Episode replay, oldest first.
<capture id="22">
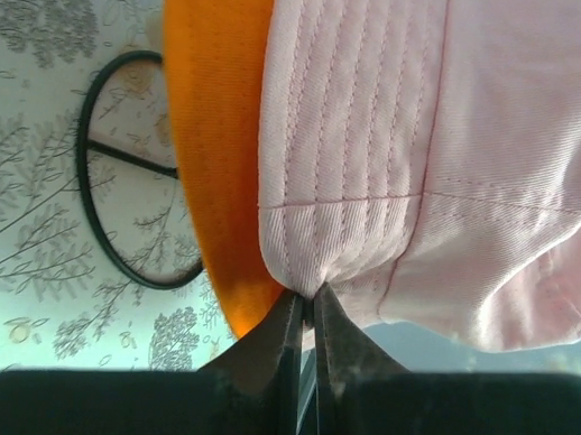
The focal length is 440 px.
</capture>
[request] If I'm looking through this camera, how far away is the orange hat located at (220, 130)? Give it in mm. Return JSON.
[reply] {"value_mm": 123}
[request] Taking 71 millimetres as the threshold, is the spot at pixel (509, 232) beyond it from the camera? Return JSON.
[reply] {"value": true}
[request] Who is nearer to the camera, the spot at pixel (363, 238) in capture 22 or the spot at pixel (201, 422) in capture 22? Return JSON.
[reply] {"value": "spot at pixel (201, 422) in capture 22"}
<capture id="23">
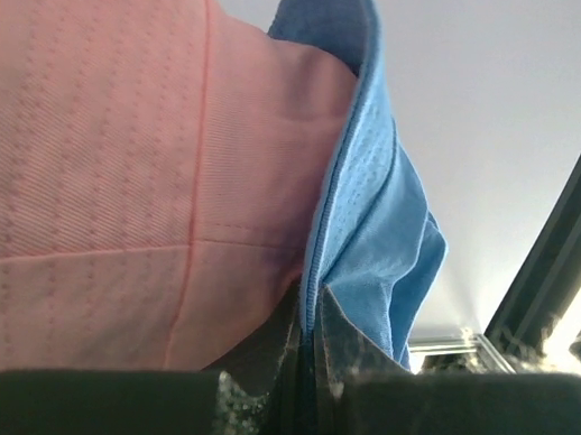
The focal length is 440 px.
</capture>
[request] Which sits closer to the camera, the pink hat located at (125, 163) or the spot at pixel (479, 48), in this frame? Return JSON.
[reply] {"value": "pink hat located at (125, 163)"}
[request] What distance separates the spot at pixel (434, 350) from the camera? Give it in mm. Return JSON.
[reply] {"value_mm": 1034}
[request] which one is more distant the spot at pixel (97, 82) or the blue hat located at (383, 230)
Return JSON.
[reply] {"value": "blue hat located at (383, 230)"}
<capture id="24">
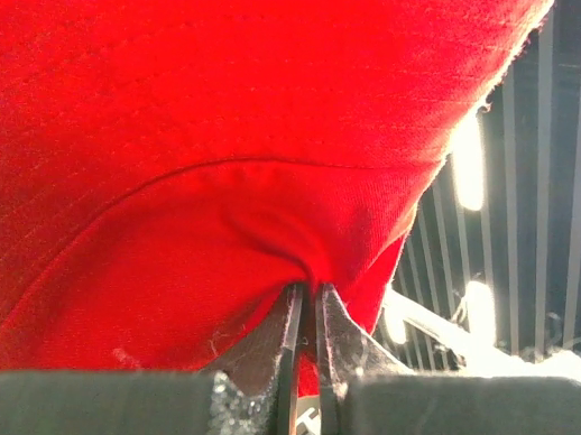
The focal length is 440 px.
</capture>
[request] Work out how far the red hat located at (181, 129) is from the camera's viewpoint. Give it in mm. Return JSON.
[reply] {"value_mm": 114}
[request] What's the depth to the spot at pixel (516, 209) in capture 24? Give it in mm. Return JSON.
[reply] {"value_mm": 1979}
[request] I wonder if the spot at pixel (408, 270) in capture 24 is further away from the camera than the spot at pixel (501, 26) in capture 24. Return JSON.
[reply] {"value": true}
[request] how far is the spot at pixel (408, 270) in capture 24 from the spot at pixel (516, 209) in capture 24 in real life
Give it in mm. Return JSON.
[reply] {"value_mm": 961}
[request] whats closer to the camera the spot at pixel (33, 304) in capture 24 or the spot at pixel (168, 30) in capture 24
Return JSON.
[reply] {"value": "spot at pixel (168, 30) in capture 24"}
